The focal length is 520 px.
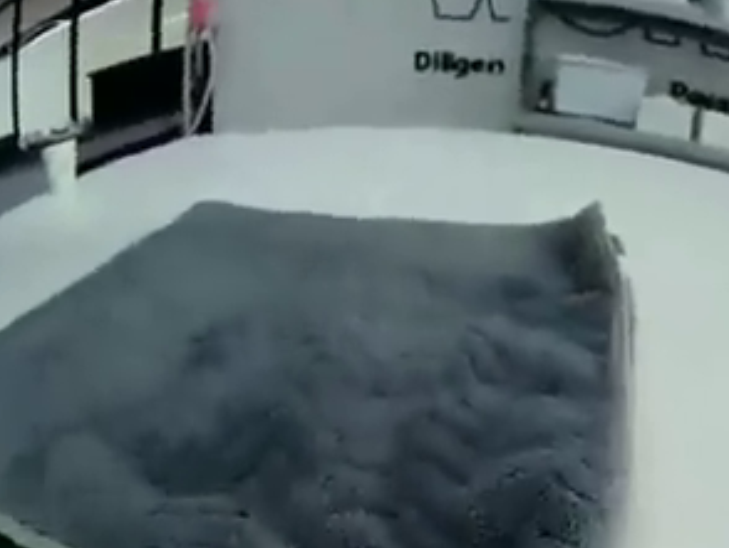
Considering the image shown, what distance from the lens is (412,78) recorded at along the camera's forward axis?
2688mm

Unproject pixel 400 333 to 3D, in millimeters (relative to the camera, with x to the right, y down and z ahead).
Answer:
(15, 25, 217)

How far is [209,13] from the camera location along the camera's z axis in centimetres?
258.7

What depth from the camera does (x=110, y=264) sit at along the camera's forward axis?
34.9cm

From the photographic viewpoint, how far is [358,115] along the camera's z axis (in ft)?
9.293

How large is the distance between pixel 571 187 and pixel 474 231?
0.294 metres

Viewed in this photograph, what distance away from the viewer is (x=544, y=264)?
0.926 feet

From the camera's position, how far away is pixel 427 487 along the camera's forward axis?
13.6 centimetres

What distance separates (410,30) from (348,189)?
240.0 centimetres

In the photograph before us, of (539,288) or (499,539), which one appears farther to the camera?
(539,288)

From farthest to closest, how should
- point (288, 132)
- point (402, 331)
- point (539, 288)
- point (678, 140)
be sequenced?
point (678, 140), point (288, 132), point (539, 288), point (402, 331)

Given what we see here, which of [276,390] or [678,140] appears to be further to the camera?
[678,140]

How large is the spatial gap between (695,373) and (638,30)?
8.677ft

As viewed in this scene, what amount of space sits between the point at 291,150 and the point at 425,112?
6.671 ft

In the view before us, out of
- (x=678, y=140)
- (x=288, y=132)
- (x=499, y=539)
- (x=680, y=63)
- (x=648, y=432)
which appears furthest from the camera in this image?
(x=680, y=63)

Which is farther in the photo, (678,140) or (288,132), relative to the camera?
(678,140)

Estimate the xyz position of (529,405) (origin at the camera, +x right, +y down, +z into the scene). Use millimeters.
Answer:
(56, 45, 168)

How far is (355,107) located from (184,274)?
267.3cm

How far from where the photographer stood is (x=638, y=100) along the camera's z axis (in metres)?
2.024

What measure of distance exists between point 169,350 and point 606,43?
2.696 m

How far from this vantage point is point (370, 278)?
27.7cm

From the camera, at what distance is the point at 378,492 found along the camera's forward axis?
0.442ft

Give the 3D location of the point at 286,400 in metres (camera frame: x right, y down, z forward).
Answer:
(-0.028, 0.041, 0.175)
